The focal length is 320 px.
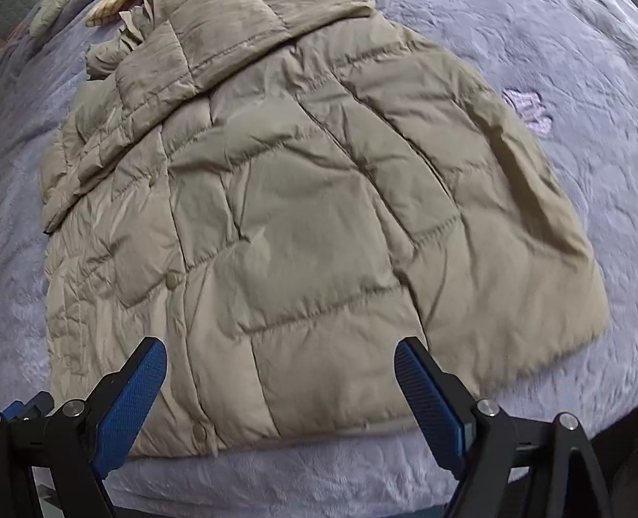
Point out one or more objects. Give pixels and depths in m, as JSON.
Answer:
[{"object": "coat", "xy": [287, 191], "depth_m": 0.201}]

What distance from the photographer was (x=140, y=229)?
245 mm

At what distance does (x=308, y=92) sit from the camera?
0.213 metres

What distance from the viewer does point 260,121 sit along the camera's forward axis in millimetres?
216

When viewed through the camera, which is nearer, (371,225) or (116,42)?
(371,225)

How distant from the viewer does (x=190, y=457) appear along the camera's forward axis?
0.641 feet

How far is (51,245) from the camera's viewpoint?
319mm

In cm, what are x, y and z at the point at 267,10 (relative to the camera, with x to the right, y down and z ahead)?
(-4.1, -23.1, 23.1)

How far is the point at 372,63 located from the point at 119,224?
0.260 meters

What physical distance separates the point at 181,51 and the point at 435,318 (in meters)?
0.328

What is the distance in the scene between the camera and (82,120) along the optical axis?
308 millimetres

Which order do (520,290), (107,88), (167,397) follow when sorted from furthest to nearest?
(107,88), (167,397), (520,290)

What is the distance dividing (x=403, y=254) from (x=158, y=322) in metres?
0.179

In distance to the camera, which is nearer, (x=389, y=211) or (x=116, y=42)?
(x=389, y=211)

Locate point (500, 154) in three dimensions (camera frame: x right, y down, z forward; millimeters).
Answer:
(112, -62, 166)

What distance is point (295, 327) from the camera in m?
0.176

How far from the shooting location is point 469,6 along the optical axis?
0.720 feet
